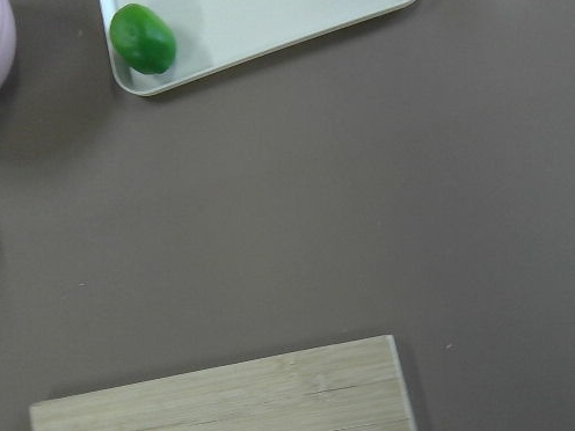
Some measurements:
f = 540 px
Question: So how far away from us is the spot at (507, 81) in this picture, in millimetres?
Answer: 439 mm

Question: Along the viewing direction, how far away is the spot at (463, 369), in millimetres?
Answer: 407 mm

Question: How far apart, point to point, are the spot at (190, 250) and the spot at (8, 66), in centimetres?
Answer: 25.8 cm

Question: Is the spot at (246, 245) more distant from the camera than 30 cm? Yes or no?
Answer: yes

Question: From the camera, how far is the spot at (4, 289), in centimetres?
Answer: 53.3 cm

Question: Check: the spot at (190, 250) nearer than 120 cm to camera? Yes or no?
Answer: yes

